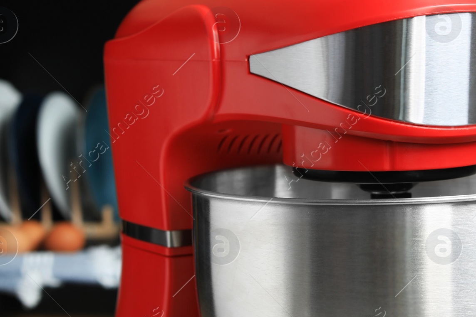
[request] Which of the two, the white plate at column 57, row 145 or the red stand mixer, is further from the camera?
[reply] The white plate.
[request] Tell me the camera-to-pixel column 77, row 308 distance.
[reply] About 156.3cm.
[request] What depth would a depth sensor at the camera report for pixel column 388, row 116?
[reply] Maybe 75.1cm.
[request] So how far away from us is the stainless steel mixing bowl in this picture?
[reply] The stainless steel mixing bowl sits about 72.6cm away.
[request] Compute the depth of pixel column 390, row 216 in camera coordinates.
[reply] That's 71.8cm.
